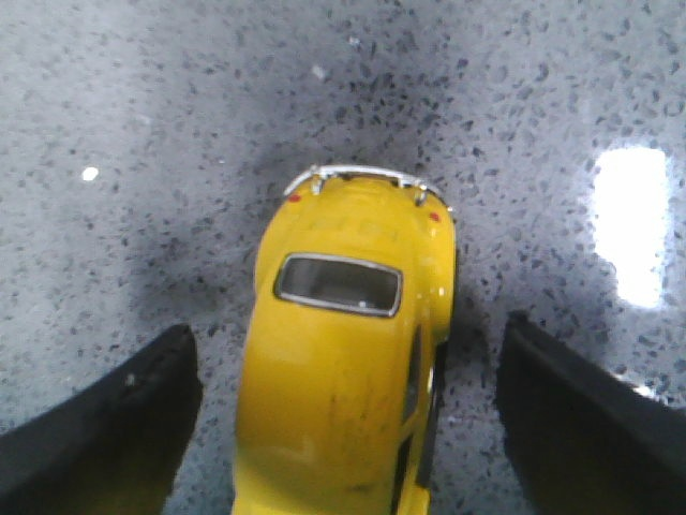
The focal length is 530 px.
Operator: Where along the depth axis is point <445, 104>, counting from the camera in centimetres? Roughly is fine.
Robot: 12 centimetres
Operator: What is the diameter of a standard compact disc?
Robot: 12 centimetres
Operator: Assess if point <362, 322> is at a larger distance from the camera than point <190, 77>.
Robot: no
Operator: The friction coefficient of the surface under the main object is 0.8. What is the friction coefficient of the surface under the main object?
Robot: The friction coefficient of the surface is 0.8.
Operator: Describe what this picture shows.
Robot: A yellow toy car, seen from above, sits on a speckled grey surface between two blurry dark gripper fingers.
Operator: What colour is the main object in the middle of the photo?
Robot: Yellow
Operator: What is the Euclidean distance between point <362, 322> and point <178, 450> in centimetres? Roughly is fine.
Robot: 5 centimetres
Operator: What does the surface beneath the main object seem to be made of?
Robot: Speckled stone or terrazzo
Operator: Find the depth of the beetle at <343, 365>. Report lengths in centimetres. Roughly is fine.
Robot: 9 centimetres
